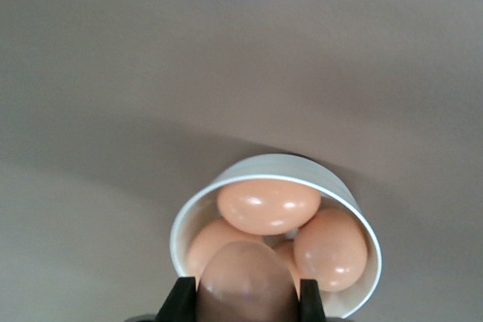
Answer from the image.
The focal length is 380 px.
- What's the camera's distance to the round white bowl?
- 8.8 inches from the camera.
- Estimate the physical length of the egg @ (266, 207) from the picture.
- Estimated 2.2 inches.
- Give me the width of the egg @ (266, 207), please.
- My estimate is 1.3 inches.
- Please tell me the depth of the egg @ (266, 207) as seen from the camera.
- Looks like 7.9 inches.
